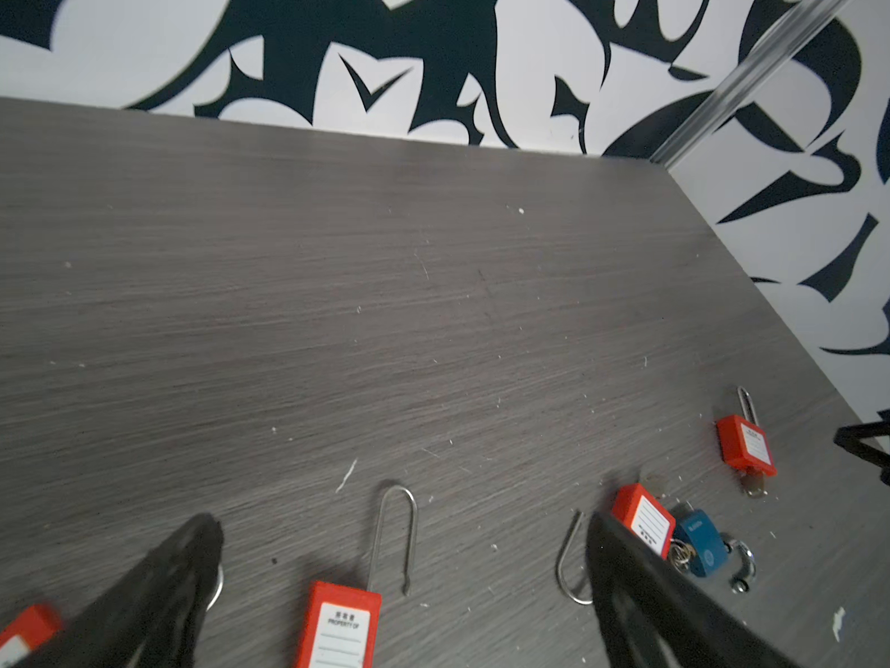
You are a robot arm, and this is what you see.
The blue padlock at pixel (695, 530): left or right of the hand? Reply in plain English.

Measured against the claw, the blue padlock at pixel (695, 530) lies right.

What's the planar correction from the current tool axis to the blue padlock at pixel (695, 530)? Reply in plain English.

The sideways and vertical offset from the gripper's axis to the blue padlock at pixel (695, 530) is 24.8 cm to the right and 19.4 cm down.

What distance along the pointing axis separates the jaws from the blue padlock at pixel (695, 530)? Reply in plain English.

Depth-wise, along the approach, the blue padlock at pixel (695, 530) lies in front of the fingers by 14.1 cm.

